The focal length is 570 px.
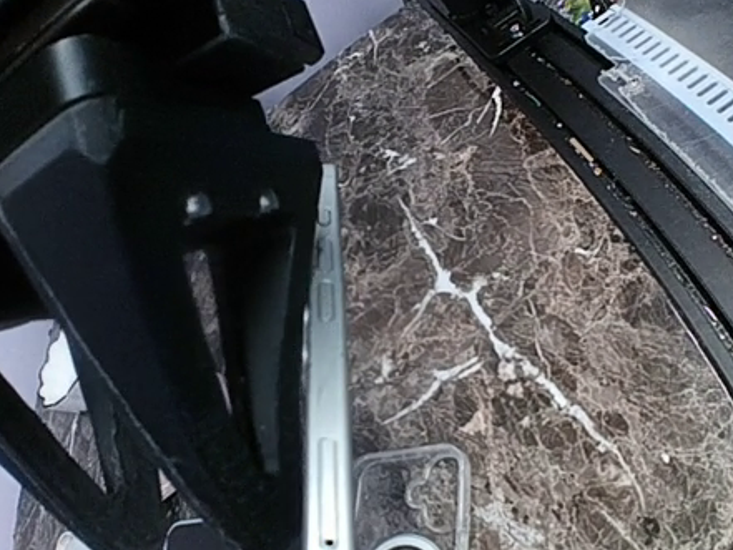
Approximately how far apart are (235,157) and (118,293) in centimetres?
3.4

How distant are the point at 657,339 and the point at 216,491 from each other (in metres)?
0.250

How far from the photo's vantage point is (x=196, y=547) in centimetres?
35.3

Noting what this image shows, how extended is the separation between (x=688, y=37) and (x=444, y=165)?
21.5 centimetres

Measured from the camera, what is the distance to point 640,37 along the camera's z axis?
14.72 inches

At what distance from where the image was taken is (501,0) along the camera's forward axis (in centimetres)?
48.6

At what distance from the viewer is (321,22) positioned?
70.6cm

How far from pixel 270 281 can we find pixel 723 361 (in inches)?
9.20

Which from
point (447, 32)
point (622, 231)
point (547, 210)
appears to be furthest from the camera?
point (447, 32)

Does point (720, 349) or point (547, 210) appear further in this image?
point (547, 210)

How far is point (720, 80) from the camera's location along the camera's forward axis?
312mm

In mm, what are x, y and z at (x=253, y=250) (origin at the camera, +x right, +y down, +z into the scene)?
(-22, -5, 111)

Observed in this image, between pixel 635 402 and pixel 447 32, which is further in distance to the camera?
pixel 447 32

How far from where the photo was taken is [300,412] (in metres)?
0.106

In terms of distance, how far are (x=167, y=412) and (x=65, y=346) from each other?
63.7 centimetres

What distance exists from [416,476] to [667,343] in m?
0.154

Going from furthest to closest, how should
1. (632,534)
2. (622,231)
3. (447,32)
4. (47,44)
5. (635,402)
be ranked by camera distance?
(447,32) > (622,231) > (635,402) > (632,534) > (47,44)

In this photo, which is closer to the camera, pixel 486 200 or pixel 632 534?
pixel 632 534

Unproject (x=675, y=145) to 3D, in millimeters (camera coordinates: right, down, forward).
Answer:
(190, -79, 309)

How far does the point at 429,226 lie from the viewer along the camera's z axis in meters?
0.409

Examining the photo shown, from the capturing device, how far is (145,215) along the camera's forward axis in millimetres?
72

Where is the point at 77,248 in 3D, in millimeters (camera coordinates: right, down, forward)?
(-38, -4, 69)

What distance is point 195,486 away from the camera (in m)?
0.081
